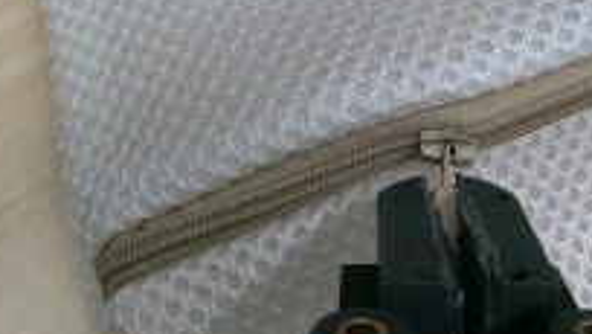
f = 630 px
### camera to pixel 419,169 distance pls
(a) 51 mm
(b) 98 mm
b

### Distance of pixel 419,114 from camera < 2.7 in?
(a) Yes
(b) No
b

